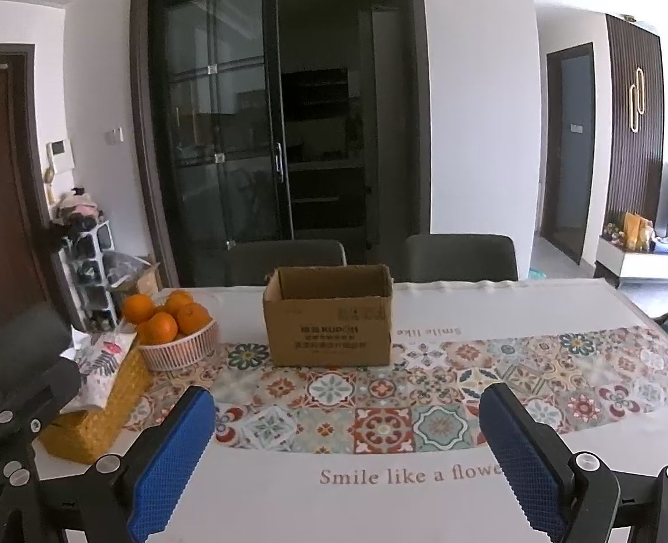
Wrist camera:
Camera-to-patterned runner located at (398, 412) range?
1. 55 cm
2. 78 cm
1.
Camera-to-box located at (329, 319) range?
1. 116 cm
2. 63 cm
2.
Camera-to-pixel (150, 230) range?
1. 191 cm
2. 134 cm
1.
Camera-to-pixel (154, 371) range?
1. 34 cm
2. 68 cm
2.
